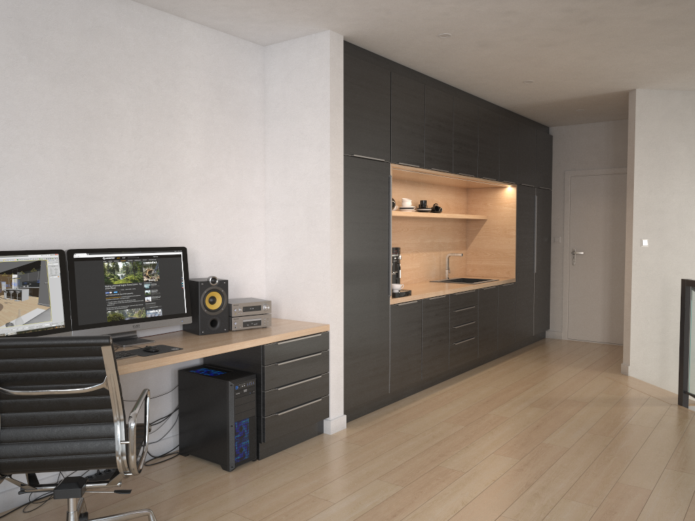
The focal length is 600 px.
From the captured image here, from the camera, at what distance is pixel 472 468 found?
3.49m

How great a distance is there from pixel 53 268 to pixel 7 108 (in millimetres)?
809

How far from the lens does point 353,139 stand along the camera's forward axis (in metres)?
4.21

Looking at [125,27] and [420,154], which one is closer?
[125,27]

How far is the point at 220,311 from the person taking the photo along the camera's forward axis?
369 centimetres

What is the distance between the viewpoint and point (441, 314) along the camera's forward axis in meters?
5.34

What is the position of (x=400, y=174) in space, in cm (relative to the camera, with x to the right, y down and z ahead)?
(46, -75, 525)

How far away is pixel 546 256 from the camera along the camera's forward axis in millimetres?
7556

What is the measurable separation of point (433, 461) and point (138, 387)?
1.81 metres

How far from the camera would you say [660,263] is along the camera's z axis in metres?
5.72

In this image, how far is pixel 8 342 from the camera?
84.7 inches

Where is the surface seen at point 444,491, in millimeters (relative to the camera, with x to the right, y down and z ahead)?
(515, 1222, 3184)

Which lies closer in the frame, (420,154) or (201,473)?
(201,473)

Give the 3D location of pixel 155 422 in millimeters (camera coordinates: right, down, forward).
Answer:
(-1165, 980, 3644)

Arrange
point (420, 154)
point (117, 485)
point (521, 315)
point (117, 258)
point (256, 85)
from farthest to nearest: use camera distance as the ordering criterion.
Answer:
point (521, 315)
point (420, 154)
point (256, 85)
point (117, 258)
point (117, 485)

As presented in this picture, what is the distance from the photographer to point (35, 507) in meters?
3.00

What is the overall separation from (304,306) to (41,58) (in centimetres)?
216

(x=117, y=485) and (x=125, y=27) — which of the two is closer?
(x=117, y=485)

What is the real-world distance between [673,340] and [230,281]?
4.31m

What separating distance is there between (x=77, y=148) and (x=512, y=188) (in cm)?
480

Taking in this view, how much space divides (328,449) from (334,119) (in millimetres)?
2148

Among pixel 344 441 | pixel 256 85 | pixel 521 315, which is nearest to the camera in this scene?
pixel 344 441

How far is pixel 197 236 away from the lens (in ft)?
12.7
